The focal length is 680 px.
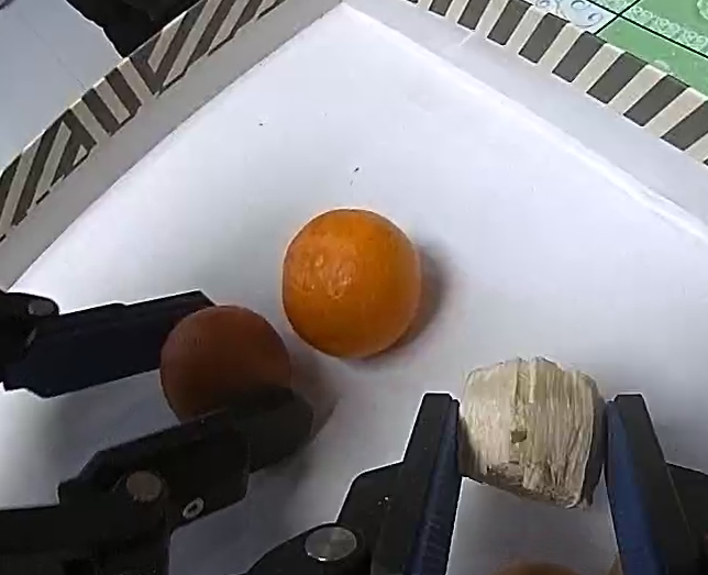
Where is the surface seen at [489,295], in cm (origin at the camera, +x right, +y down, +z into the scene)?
(3.3, 0.2, 16.2)

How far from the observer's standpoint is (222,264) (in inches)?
7.75

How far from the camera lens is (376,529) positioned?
8.8cm

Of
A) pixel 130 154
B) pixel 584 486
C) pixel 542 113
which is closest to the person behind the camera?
pixel 584 486

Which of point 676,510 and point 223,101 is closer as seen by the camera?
point 676,510

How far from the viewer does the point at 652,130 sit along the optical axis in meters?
0.147

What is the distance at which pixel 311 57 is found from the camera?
0.753 ft

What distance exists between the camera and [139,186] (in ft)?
0.743

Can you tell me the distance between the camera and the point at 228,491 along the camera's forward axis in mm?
133

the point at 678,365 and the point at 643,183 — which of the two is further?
the point at 643,183

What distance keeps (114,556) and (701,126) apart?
0.481ft

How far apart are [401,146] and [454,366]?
72 mm

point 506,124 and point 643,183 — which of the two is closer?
point 643,183

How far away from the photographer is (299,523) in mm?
151

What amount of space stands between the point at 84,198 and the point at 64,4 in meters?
2.843

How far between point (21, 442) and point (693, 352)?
0.635 feet

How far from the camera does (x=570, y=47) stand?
15.5 centimetres

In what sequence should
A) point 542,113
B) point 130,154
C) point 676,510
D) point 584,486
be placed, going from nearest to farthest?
1. point 676,510
2. point 584,486
3. point 542,113
4. point 130,154

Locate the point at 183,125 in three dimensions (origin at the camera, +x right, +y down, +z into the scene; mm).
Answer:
(-63, -55, 231)

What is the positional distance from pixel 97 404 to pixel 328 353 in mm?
81

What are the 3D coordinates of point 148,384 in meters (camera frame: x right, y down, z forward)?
(-0.059, 0.027, 0.186)

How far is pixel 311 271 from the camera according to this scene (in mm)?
149
